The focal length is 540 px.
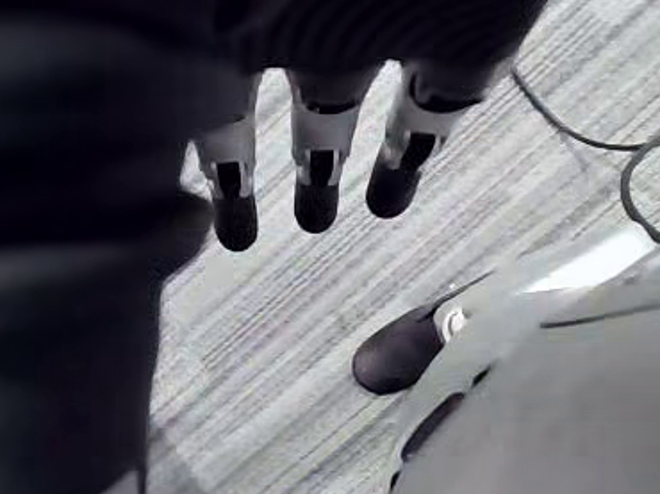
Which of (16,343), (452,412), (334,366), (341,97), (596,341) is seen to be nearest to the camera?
(16,343)

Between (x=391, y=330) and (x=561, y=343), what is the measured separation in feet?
1.351

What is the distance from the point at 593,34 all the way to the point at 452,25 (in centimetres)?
66.9

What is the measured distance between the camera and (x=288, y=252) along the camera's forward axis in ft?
2.191

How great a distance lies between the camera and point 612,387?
14.0cm

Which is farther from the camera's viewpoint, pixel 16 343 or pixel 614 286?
pixel 614 286

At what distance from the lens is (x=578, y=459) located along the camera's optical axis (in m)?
0.131

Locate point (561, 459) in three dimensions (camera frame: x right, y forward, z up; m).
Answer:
(0.056, 0.135, -0.052)

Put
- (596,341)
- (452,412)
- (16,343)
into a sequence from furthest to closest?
(452,412) > (596,341) > (16,343)

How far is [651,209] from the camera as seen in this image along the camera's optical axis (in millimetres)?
619

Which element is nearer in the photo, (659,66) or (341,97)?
(341,97)

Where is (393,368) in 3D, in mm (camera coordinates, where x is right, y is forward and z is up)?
(67, 577, -129)

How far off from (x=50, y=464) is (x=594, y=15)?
0.741 meters

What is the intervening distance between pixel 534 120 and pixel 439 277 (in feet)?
0.641

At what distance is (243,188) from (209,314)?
0.524 metres

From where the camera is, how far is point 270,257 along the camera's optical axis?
669mm

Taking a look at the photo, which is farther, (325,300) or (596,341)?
(325,300)

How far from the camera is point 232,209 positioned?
0.562 ft

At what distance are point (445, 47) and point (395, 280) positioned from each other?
554 millimetres

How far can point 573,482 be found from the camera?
0.419 feet

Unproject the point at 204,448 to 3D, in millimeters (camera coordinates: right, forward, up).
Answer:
(-153, 626, -248)

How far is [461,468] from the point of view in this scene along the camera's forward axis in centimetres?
16.5

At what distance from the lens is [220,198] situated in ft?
0.535
